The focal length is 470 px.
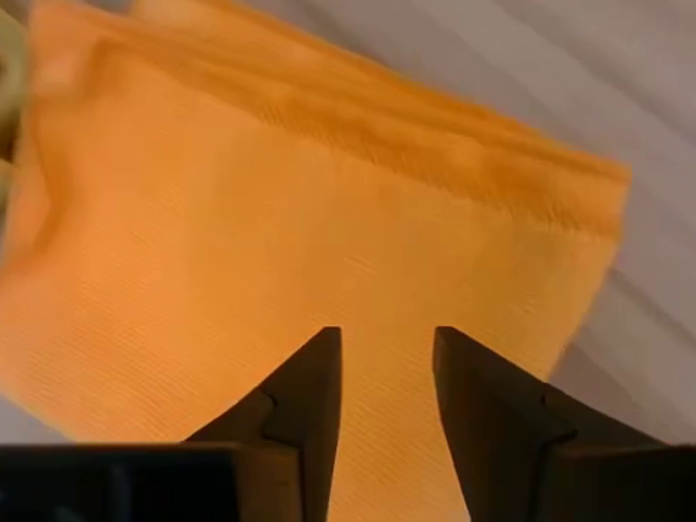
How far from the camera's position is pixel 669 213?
0.128 meters

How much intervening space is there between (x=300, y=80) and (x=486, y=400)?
110mm

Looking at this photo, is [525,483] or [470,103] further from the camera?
[470,103]

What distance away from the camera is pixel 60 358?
0.595ft

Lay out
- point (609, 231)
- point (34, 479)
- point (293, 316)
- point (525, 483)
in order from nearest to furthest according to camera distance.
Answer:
point (34, 479) < point (525, 483) < point (609, 231) < point (293, 316)

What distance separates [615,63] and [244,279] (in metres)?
0.127

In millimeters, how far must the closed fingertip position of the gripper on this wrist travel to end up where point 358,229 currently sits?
43

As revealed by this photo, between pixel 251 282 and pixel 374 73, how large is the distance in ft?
0.250

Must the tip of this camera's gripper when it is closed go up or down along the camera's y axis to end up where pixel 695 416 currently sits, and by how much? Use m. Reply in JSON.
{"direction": "down", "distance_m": 0.025}

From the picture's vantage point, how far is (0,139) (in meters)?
0.176

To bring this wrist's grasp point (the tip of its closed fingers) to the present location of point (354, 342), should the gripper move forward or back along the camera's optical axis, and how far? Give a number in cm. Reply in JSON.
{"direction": "forward", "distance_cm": 3.4}

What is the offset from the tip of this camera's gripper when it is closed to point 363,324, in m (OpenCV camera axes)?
(-0.007, 0.000, 0.033)

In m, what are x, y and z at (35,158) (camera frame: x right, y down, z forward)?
(-0.113, -0.037, 0.169)

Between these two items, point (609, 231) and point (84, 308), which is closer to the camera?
point (609, 231)

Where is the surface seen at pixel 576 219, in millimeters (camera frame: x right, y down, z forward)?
(60, -11, 123)

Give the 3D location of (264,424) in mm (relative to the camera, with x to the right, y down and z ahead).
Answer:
(-11, 22, 62)

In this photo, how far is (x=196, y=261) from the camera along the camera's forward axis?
16.1 centimetres

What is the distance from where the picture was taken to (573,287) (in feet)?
0.414

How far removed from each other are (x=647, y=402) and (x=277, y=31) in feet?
0.519

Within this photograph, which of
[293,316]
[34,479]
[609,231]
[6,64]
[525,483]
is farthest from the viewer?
[6,64]

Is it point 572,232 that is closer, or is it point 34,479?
point 34,479

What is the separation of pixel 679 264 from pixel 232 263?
0.437 feet

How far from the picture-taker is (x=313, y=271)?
0.481ft

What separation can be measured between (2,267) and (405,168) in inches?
6.28

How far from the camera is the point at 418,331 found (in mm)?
138

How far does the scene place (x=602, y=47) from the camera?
0.426 feet

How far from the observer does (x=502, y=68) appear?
5.45 inches
